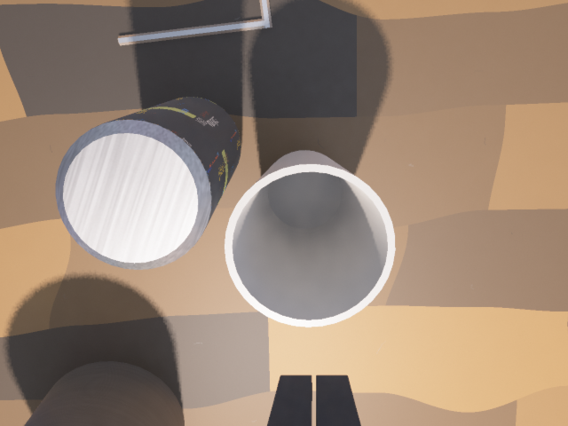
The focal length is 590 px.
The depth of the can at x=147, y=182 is 20.1 centimeters.
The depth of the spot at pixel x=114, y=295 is 35.6 centimeters.
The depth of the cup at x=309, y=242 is 32.1 centimeters.
